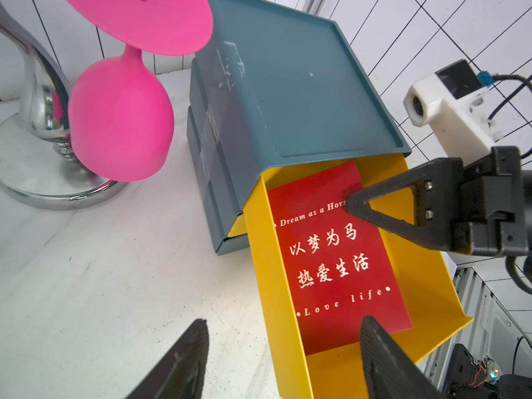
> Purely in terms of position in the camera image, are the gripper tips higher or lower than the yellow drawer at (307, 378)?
higher
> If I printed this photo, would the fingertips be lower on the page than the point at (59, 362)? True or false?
false
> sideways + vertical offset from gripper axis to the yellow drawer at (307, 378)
1.8 cm right, then 6.5 cm down
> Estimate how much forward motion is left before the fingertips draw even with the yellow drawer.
approximately 1.3 cm
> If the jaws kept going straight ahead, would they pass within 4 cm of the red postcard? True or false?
false
